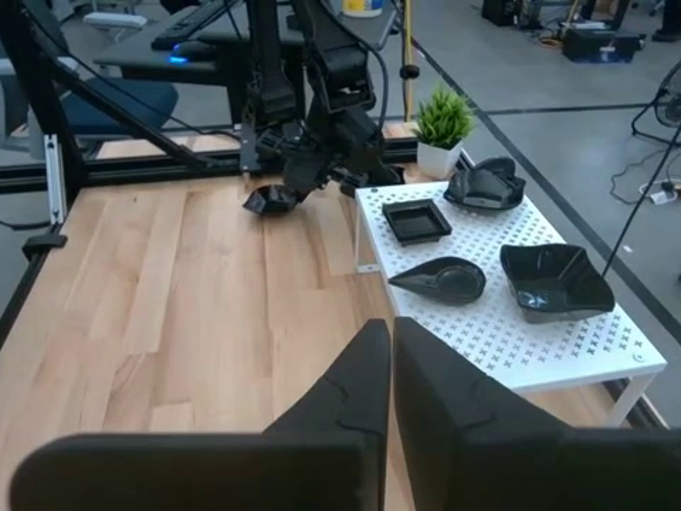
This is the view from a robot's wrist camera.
1. Which one is less deep in the scene, the spot at pixel (580, 304) or the spot at pixel (13, 337)?
the spot at pixel (580, 304)
2. Checking: how far is the spot at pixel (115, 186) from my camera right now?
33.6 in
3. Report the point-to-point distance between the spot at pixel (13, 337) and the spot at pixel (332, 139).
19.4 in
4. how far away is the spot at pixel (400, 213) from the camera in this shot
21.5 in
